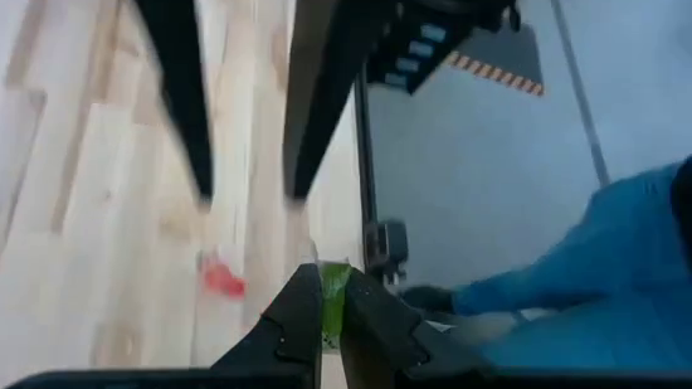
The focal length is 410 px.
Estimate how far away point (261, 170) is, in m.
0.474
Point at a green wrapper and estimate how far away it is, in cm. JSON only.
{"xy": [335, 272], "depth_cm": 10.1}
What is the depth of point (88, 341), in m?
0.361
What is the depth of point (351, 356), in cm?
8.5
